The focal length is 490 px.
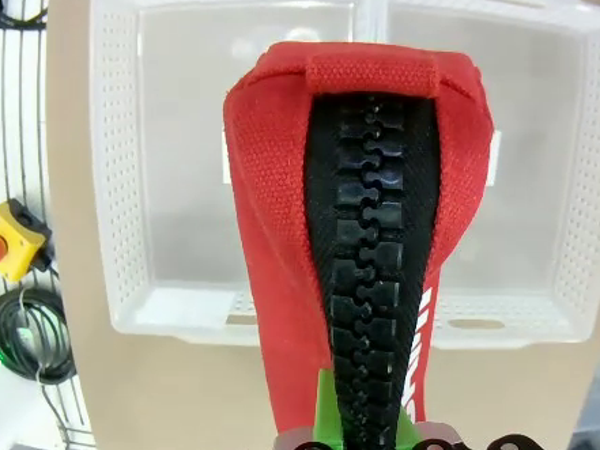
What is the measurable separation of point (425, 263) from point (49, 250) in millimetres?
625

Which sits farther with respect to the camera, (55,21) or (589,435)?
(589,435)

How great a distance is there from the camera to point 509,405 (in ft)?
1.619

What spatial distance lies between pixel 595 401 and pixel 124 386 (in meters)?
1.501

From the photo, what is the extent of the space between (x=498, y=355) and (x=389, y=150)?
1.488 feet

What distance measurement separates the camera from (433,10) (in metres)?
0.377

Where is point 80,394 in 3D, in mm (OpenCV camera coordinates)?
(-343, 253, 679)

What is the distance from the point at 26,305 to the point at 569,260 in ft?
2.211

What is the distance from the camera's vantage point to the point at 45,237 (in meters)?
0.596

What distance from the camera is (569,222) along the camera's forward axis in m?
0.416

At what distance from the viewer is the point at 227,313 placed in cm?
42.8

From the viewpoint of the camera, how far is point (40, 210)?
1.959 feet

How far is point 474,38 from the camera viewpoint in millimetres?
384

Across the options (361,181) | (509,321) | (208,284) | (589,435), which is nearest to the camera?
(361,181)

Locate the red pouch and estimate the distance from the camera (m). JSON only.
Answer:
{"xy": [274, 197], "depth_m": 0.097}

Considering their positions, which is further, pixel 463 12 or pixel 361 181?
pixel 463 12

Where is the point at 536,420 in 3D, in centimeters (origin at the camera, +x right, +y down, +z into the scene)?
(27.4, 22.8, 49.8)

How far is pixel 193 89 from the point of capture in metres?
0.414
